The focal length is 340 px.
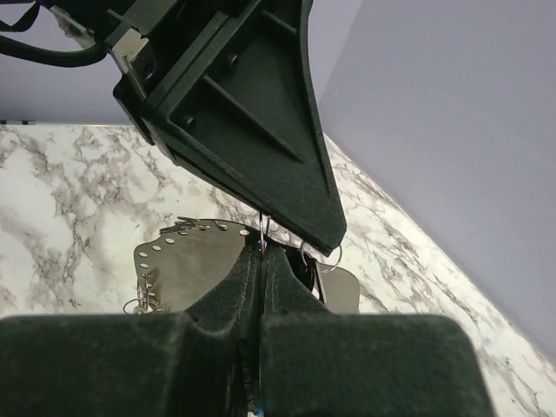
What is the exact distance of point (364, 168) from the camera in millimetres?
840

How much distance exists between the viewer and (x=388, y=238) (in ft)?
2.14

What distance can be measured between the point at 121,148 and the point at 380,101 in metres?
0.56

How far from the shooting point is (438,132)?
2.203 feet

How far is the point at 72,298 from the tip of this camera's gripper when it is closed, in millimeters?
328

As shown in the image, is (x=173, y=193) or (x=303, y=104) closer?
(x=303, y=104)

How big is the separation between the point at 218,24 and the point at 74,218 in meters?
0.43

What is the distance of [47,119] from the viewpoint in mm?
624

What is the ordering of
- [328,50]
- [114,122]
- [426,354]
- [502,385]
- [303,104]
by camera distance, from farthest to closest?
[328,50]
[114,122]
[502,385]
[303,104]
[426,354]

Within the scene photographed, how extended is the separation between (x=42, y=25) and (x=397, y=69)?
657mm

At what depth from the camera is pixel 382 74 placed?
75.9 centimetres

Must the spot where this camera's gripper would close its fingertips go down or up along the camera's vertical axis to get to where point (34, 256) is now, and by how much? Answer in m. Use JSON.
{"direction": "down", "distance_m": 0.034}

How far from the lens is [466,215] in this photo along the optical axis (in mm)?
648

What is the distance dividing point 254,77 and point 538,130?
0.58 metres

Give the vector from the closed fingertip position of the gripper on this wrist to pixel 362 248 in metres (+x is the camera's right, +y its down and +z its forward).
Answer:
(0.151, 0.048, 0.455)

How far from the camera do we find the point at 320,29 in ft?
2.55

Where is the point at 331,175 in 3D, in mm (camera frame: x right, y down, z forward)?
(20, -14, 135)

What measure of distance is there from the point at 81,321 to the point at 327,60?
0.91 m

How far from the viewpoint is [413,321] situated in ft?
0.11

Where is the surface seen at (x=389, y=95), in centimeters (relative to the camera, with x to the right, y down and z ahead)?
(24.2, -25.8, 75.4)

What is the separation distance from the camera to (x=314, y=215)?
13.2 cm

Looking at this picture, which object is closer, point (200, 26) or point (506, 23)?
point (200, 26)

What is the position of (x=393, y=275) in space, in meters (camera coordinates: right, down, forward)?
(0.191, 0.110, 0.578)

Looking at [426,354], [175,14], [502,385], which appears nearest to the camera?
[426,354]

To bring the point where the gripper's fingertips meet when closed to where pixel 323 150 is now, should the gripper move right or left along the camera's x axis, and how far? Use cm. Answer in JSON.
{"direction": "right", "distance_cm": 2.3}

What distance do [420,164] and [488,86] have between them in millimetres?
188
